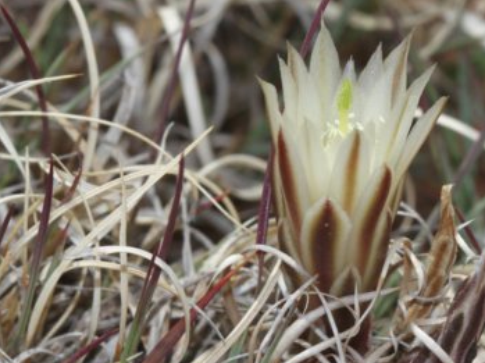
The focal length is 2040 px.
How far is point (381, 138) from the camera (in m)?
0.18
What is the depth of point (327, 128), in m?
0.18
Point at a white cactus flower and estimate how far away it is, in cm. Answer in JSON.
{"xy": [343, 160], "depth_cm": 17.6}
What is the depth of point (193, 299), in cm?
20.8
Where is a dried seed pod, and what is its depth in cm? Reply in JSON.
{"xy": [456, 342], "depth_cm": 18.8}
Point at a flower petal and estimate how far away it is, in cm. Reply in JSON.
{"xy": [325, 242], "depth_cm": 18.3}
